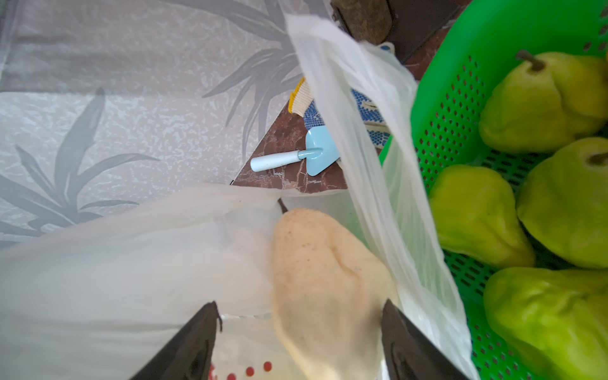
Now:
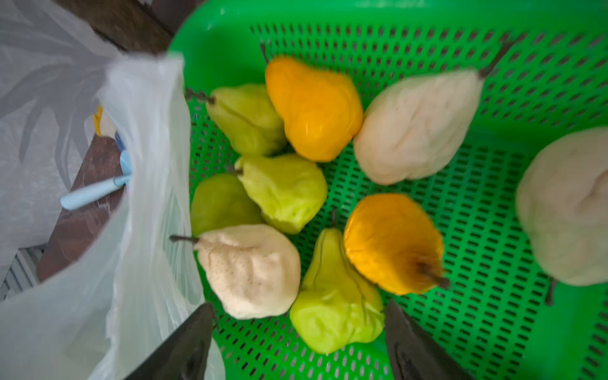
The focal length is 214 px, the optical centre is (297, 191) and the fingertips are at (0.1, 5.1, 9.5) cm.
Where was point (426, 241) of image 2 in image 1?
out of view
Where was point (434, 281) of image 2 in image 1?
out of view
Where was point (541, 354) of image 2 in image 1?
out of view
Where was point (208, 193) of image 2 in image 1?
[475, 185]
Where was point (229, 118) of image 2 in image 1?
[548, 92]
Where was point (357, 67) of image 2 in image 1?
out of view
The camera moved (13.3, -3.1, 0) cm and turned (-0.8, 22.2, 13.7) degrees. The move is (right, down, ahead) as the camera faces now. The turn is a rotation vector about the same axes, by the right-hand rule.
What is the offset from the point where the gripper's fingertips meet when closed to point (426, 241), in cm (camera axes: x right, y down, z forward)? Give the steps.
In image 1: out of view, so can't triangulate
Depth by eye ≈ 13.9 cm
Right of the camera ≈ 8.5 cm
Down from the camera ≈ 3.0 cm
Offset = (right, down, depth) − fingertips = (8.5, 3.0, 13.9) − (0.1, 5.1, 9.5) = (8.4, -2.1, 4.4) cm
Between the fingers? no
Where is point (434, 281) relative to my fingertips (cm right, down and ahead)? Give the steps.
In image 1: out of view, so can't triangulate
Depth by eye ≈ 13.0 cm
Right of the camera ≈ 8.4 cm
Down from the camera ≈ 5.1 cm
Offset = (right, down, depth) − fingertips = (8.4, 5.1, 13.0) − (0.1, 5.1, 9.5) = (8.3, 0.0, 3.5) cm
Between the fingers? no
